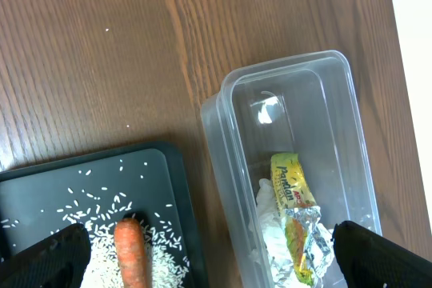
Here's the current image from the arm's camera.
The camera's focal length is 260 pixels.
> How far does the black tray seen at (x=24, y=192) sit from the gripper fingertips (inches)? Number only.
9.0
> Is the wrapper seen at (x=294, y=203) at a distance of less than 6.2 inches from the tips of the gripper fingers? Answer yes or no.
no
